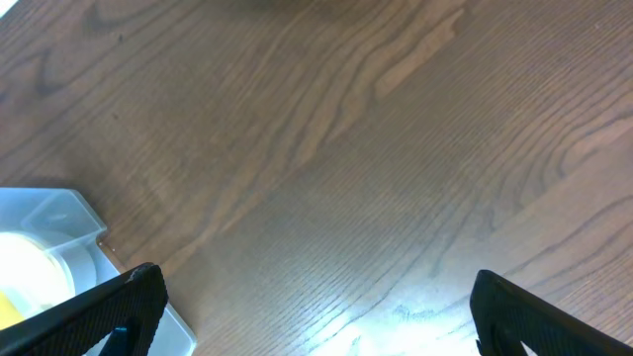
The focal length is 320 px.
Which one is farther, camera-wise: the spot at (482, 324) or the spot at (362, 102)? spot at (362, 102)
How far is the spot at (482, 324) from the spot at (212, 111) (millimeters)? 319
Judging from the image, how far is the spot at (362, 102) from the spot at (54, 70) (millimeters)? 344
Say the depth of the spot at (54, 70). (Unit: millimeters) 357
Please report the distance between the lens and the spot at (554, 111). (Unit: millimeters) 313
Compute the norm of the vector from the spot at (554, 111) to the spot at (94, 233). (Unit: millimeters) 495
